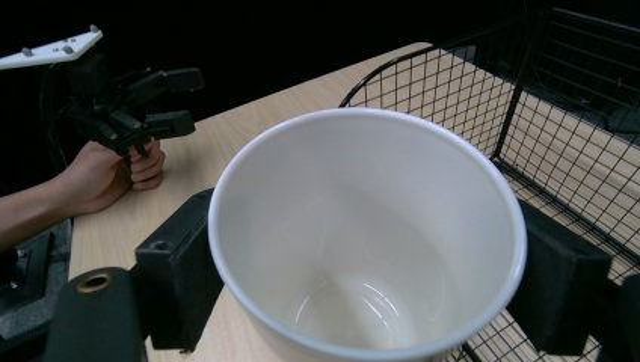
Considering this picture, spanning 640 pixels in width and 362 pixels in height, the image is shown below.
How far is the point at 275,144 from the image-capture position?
3.36 inches

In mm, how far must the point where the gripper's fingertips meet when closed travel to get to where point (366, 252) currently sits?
22

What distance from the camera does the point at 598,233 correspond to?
290mm

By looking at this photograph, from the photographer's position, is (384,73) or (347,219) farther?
(384,73)

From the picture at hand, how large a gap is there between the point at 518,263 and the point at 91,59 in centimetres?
37.6

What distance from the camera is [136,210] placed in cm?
38.9

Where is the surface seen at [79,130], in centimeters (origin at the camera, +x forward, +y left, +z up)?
(33.1, 24.4, 5.1)

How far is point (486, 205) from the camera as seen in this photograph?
74 mm

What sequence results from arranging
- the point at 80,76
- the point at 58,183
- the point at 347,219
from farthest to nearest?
the point at 58,183, the point at 80,76, the point at 347,219

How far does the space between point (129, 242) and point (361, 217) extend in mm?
337

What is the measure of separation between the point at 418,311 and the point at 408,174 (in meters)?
0.044

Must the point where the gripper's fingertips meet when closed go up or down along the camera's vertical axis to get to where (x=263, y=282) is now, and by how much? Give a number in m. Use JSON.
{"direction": "down", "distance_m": 0.022}

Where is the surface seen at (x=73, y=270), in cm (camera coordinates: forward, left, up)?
(33.9, 25.7, -9.4)

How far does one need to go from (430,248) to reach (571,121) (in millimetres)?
414

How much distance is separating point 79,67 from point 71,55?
12mm

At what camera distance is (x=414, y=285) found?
0.346 feet

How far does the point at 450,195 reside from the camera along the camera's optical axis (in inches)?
3.35

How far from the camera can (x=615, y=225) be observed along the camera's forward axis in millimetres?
280

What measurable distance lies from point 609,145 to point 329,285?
1.311ft

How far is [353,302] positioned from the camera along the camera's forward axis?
11.9cm

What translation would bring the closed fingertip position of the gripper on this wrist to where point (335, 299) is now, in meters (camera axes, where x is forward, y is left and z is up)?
(0.008, 0.003, -0.037)

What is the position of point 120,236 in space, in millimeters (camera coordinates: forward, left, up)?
(364, 222, -62)

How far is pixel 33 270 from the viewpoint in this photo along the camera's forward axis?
1146 millimetres

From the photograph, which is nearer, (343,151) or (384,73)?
(343,151)

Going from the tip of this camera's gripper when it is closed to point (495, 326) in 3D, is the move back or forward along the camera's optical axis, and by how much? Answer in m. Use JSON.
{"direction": "forward", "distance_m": 0.138}

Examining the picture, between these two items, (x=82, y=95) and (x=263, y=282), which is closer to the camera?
(x=263, y=282)

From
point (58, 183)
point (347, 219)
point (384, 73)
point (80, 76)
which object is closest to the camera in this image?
point (347, 219)
